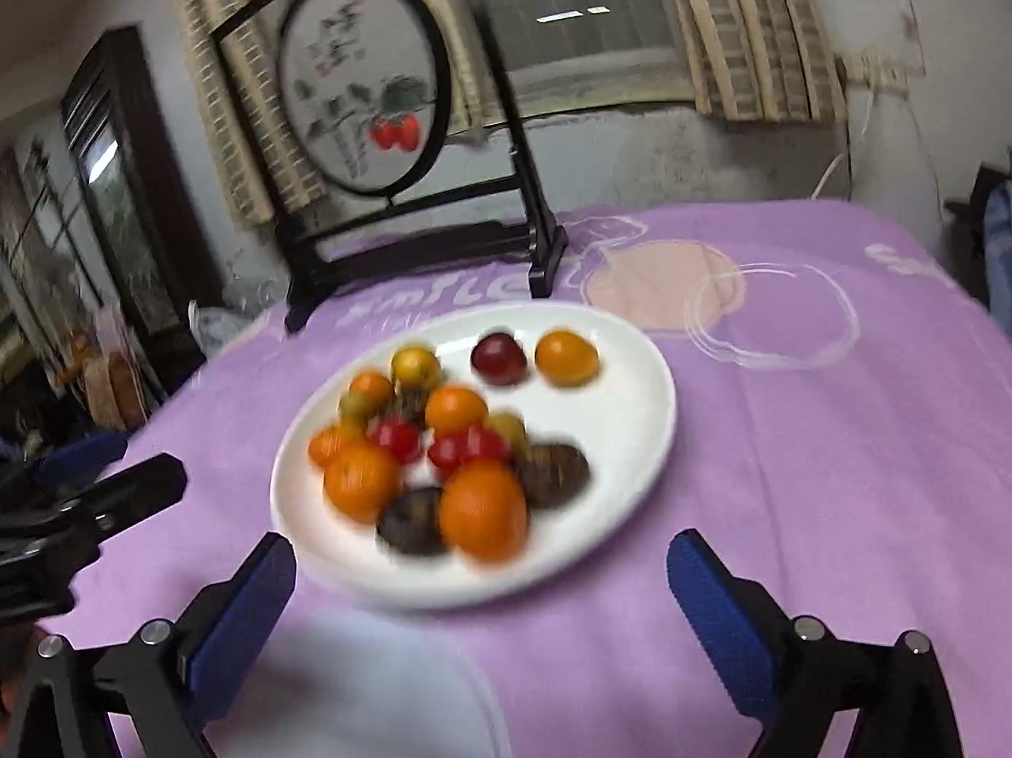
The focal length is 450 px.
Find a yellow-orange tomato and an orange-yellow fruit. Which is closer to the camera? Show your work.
Yellow-orange tomato: at (565, 357), depth ≈ 28.0 cm
Orange-yellow fruit: at (480, 509), depth ≈ 18.7 cm
Depths: 18.7 < 28.0
Closer: orange-yellow fruit
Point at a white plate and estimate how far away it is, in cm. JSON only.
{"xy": [622, 420], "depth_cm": 25.6}
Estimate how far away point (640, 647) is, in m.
0.160
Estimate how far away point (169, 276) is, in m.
1.241
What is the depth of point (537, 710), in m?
0.151
